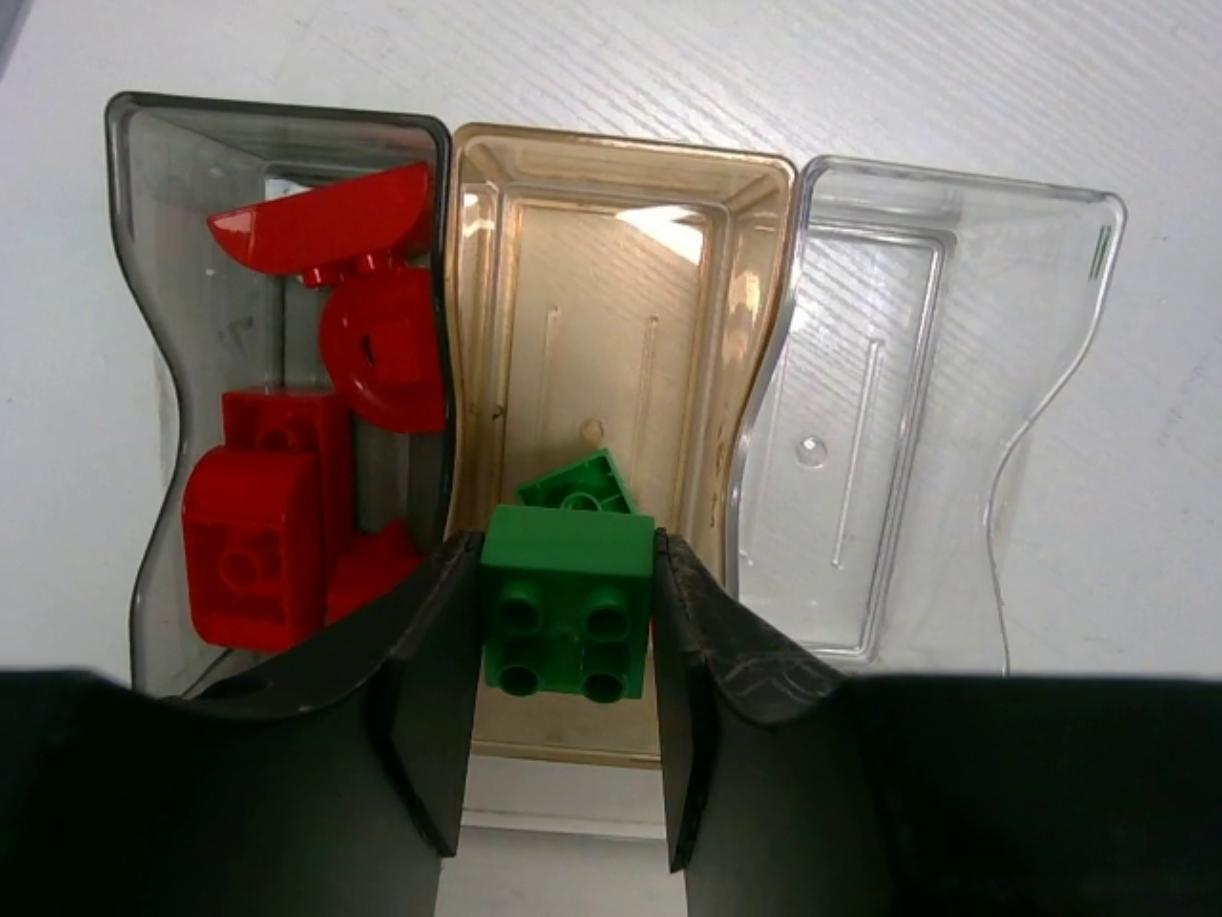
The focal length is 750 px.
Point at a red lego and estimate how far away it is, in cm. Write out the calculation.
Pixel: (252, 533)
Edges: (249, 452), (256, 651)
Size in the image = sqrt((256 - 249)^2 + (651 - 452)^2) = 199 px
Real size ≈ 5.8 cm
Depth = focal length * real size / size in the image = 750 * 5.8 / 199 = 21.9 cm
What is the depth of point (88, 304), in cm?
24.0
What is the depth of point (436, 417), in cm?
22.6
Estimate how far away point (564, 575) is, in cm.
13.3
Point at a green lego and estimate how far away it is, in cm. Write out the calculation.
Pixel: (566, 577)
Edges: (557, 691), (571, 512)
Size in the image = sqrt((571 - 557)^2 + (691 - 512)^2) = 180 px
Real size ≈ 3.4 cm
Depth = focal length * real size / size in the image = 750 * 3.4 / 180 = 14.2 cm
